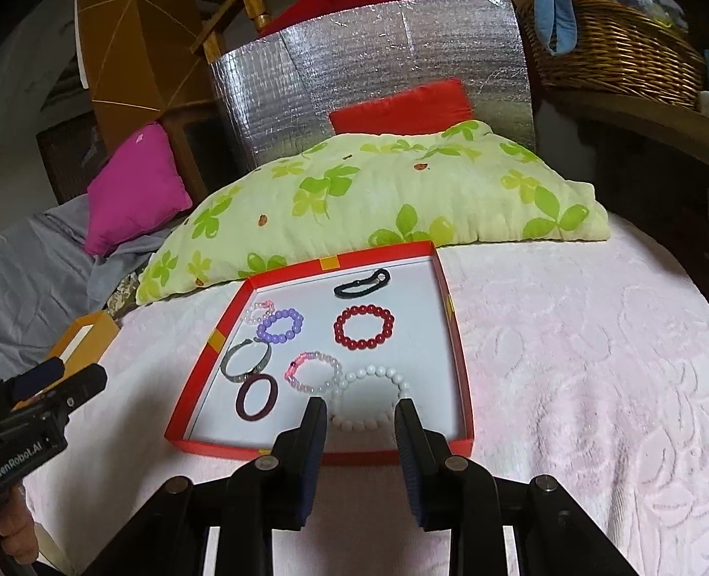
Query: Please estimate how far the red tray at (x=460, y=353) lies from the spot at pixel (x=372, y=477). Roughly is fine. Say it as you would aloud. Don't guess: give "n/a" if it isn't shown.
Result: One hundred sixteen millimetres.
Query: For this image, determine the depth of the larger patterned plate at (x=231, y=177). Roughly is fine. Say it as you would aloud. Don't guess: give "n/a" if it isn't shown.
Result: n/a
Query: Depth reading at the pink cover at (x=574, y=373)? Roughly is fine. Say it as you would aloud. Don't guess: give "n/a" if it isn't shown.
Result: Two hundred five millimetres.
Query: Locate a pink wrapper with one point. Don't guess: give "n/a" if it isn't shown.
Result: n/a
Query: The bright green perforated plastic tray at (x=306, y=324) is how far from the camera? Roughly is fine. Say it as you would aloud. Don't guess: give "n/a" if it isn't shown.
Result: n/a
